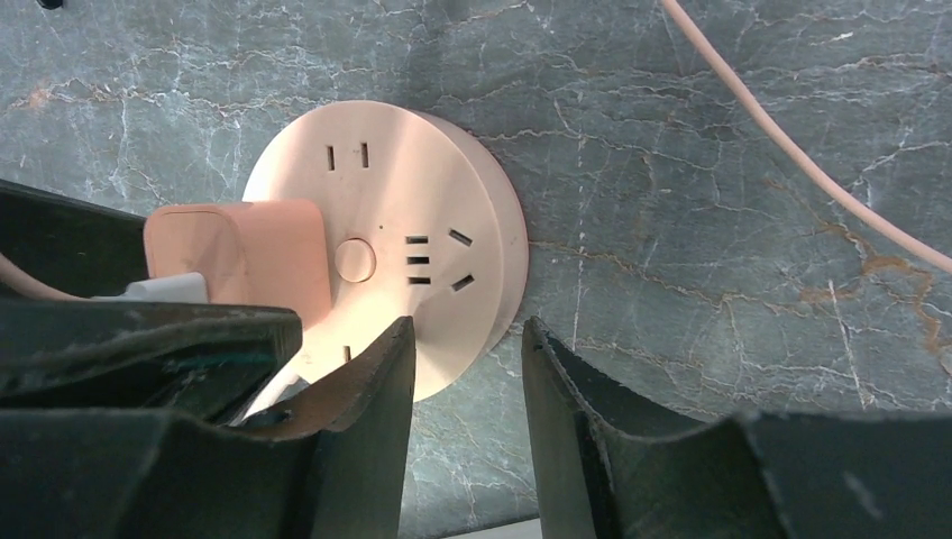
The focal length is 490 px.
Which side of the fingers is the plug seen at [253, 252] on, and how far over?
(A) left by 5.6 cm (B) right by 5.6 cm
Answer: (A) left by 5.6 cm
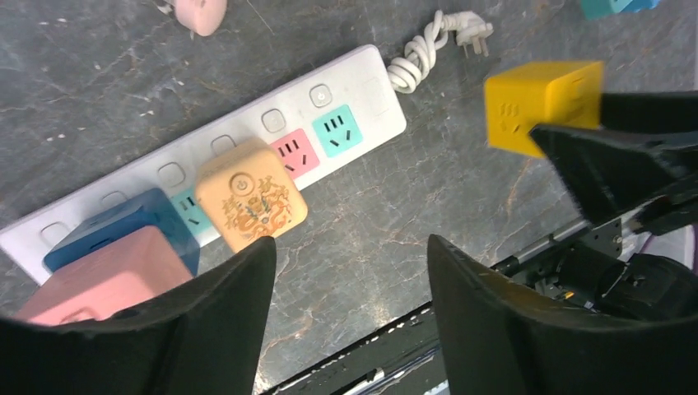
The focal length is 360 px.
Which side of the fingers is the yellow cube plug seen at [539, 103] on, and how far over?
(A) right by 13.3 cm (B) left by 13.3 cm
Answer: (A) right by 13.3 cm
